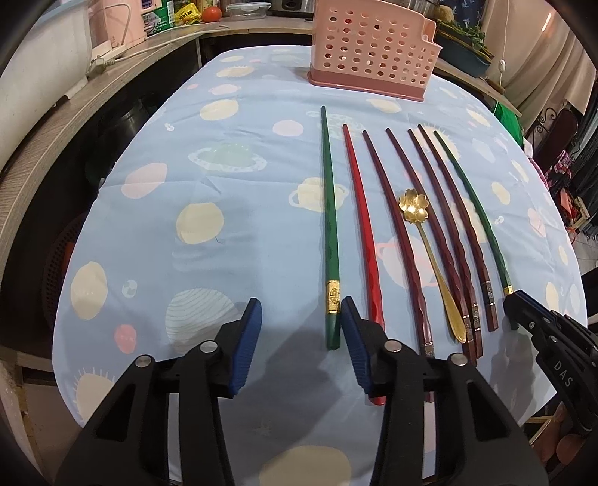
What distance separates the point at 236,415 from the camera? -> 9.5 cm or so.
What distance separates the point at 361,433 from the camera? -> 9.3 cm or so.
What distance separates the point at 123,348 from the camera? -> 10.3 cm or so.
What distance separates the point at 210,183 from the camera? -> 16.6 cm or so.
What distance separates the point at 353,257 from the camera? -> 14.5 cm or so.
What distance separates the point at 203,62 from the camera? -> 47.8 cm or so.
